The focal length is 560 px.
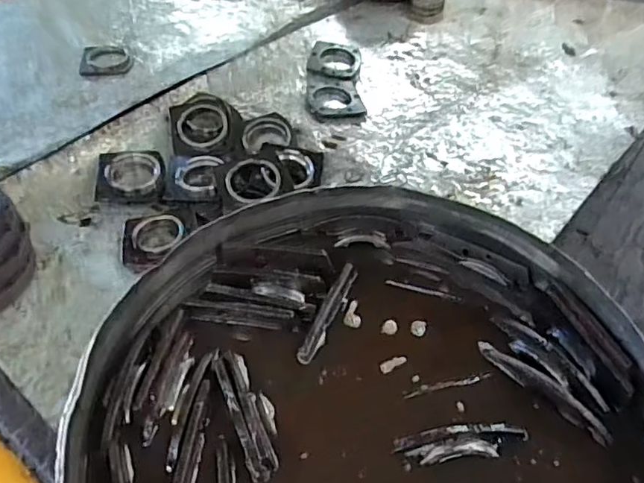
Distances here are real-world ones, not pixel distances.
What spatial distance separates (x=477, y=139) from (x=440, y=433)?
1023mm

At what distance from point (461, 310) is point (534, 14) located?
1.467m

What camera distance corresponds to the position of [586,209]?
4.203ft

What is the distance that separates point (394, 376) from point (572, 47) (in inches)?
57.39

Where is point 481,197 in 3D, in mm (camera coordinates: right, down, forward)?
(373, -102, 1305)

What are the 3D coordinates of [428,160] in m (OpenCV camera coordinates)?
(0.259, -0.197, 1.362)

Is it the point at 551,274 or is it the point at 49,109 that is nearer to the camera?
the point at 551,274

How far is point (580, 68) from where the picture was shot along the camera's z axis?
5.371ft

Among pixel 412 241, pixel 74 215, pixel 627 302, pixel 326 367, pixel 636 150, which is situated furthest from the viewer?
pixel 636 150

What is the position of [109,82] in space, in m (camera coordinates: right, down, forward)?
(-0.593, -0.444, 1.592)

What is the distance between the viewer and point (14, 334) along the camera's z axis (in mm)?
1035

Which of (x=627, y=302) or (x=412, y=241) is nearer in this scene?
(x=412, y=241)

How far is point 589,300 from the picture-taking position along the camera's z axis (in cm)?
63.3

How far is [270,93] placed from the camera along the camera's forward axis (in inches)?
59.98

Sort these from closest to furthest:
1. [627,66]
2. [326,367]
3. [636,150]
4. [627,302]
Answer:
1. [326,367]
2. [627,302]
3. [636,150]
4. [627,66]

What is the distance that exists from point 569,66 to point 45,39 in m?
1.559

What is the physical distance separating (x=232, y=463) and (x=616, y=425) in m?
0.396

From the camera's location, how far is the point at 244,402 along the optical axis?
1.926ft

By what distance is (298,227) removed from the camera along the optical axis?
75.5 centimetres

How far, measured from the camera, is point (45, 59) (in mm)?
1653

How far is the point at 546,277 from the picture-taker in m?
0.671

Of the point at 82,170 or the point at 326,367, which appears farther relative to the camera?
the point at 82,170

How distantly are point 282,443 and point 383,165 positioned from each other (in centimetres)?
89.6
